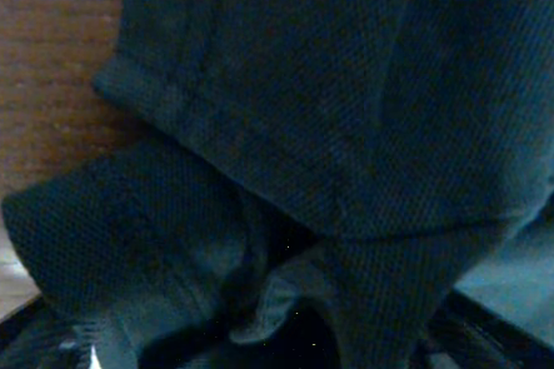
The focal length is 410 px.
1. The garment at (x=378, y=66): lateral and vertical shift needed to align the TCP in centimeters?
right by 2.1, up by 5.6
2. What's the depth to the garment in centimeters? Number only.
6.2
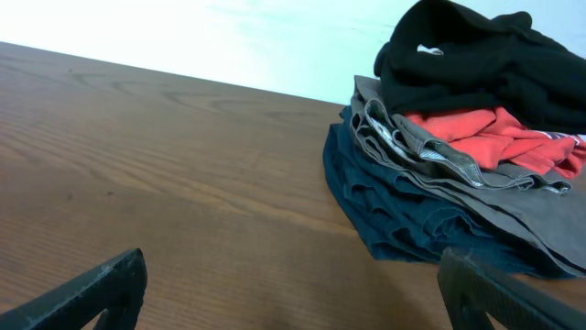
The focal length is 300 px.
3. The black garment at (x=504, y=67): lateral and vertical shift needed to align the TCP in centimeters?
right by 20.1, up by 3.8
4. What's the depth to the navy cloth at (x=409, y=224) in centimeters? Number only.
28.5
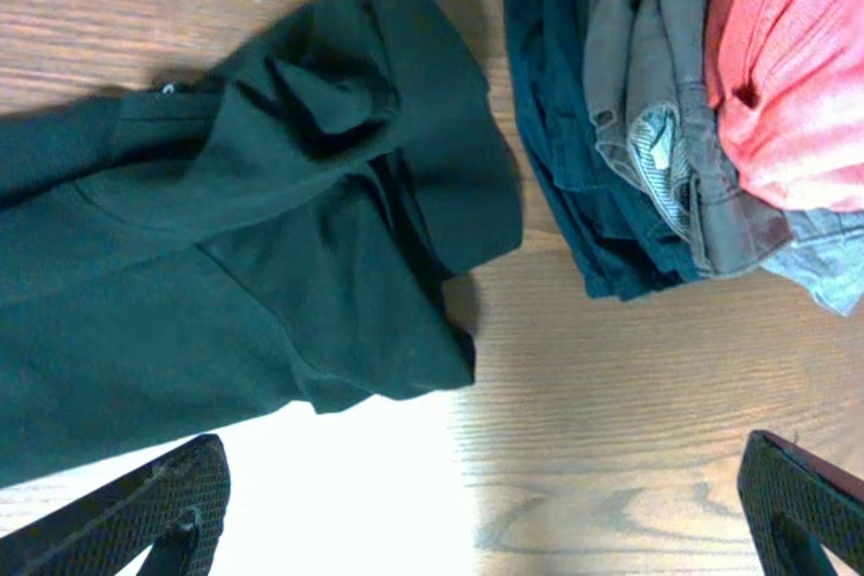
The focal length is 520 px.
5. What's the depth to the soft black garment at (x=231, y=221) in centimeters? Number only.
23.9
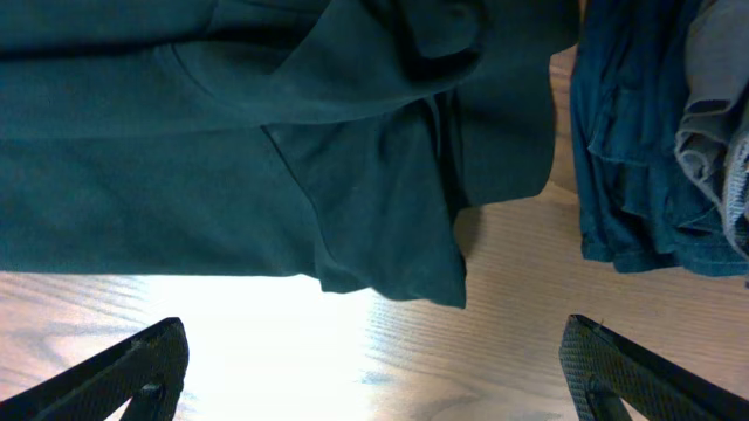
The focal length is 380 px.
6. What's the depth to the navy cloth at (x=651, y=228) in centimeters? Number only.
24.2
